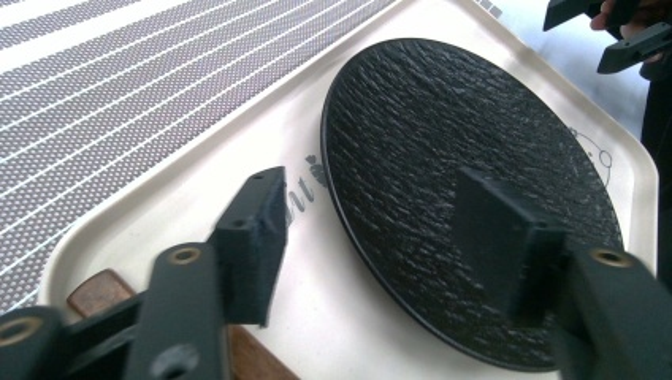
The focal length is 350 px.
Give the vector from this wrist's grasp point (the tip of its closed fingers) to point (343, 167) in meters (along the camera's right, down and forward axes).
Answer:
(-0.006, -0.013, 0.057)

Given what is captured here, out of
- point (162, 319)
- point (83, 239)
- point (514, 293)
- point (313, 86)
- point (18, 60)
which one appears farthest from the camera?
point (313, 86)

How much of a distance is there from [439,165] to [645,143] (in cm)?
29.7

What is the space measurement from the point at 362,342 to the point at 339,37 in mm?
203

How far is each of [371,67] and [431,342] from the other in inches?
6.24

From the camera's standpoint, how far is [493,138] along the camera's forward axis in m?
0.238

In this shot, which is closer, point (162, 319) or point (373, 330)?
point (162, 319)

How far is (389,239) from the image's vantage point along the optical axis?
16.4 centimetres

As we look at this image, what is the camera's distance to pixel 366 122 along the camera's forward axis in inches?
7.68

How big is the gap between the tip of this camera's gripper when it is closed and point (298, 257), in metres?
0.065

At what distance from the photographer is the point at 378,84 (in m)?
0.211

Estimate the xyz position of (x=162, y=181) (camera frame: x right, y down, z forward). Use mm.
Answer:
(-75, -4, 148)

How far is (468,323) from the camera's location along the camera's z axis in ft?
0.515

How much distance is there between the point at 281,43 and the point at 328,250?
14.0cm

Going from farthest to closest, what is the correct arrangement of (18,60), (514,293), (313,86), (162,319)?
(313,86), (18,60), (514,293), (162,319)

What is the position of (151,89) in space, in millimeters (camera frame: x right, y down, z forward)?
(-95, -52, 175)

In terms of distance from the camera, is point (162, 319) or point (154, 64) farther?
point (154, 64)

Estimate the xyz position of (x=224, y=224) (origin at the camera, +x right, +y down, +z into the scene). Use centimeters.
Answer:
(-2.4, 0.7, 7.5)

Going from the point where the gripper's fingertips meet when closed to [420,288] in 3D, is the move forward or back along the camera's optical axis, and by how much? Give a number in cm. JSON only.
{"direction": "forward", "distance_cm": 4.4}

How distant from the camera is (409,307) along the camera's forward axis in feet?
0.472

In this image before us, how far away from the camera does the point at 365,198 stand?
0.169m

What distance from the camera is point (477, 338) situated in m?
0.154

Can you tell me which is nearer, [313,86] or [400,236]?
[400,236]

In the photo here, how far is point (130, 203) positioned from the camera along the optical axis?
0.138 metres

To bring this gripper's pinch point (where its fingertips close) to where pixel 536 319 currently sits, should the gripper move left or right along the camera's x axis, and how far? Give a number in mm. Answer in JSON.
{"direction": "right", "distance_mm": 36}

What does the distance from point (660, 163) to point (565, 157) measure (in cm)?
17.0

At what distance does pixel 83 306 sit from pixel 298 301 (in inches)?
3.13
